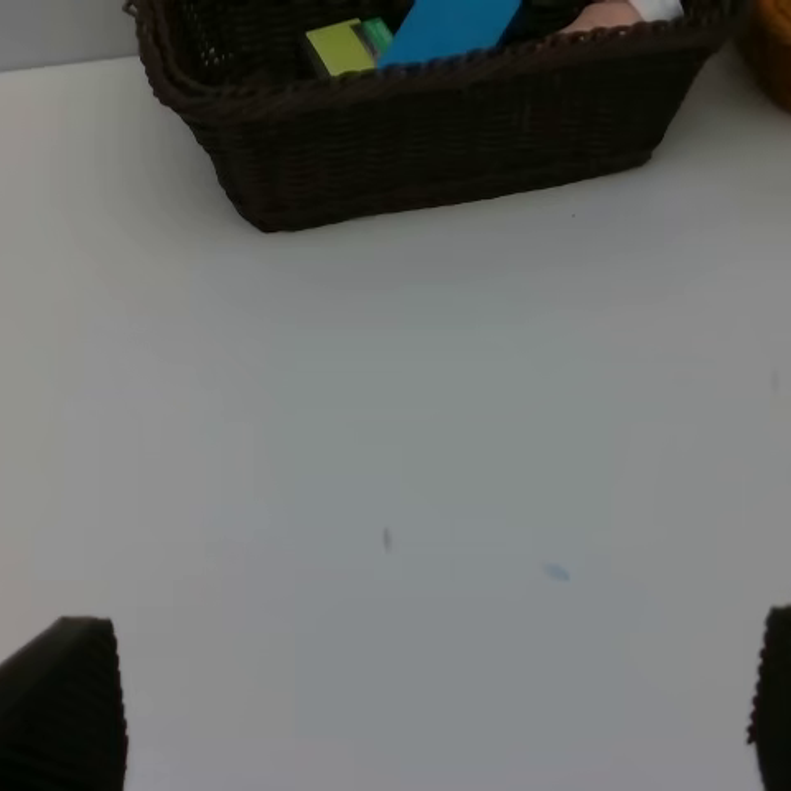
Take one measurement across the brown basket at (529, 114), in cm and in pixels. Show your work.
Real span ≈ 24.9 cm
Opposite edges: (182, 115), (673, 115)
Apparent span = 673 - 182 = 491 px
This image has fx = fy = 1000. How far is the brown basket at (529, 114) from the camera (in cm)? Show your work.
Distance = focal length × real span / apparent span = 1000 × 24.9 / 491 = 50.7 cm
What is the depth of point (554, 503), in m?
0.425
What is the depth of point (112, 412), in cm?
45.4
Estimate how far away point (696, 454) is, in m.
0.442
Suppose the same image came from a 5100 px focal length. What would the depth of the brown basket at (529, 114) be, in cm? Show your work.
Distance = focal length × real span / apparent span = 5100 × 24.9 / 491 = 258.6 cm
